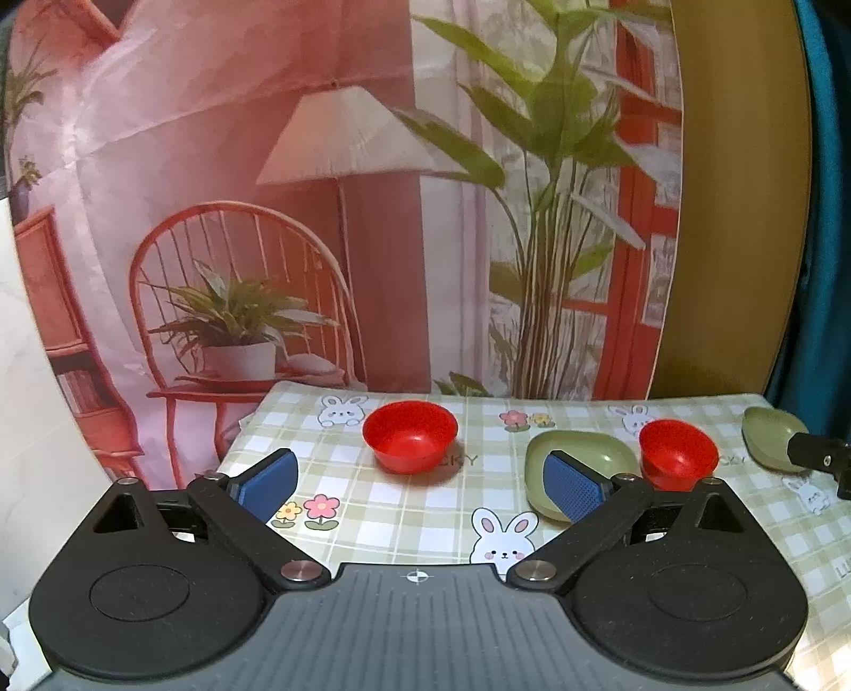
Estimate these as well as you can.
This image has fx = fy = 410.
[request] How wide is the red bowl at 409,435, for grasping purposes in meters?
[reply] 0.108 m
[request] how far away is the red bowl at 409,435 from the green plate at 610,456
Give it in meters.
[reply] 0.261 m
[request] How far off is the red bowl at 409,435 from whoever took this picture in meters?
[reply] 0.517 m
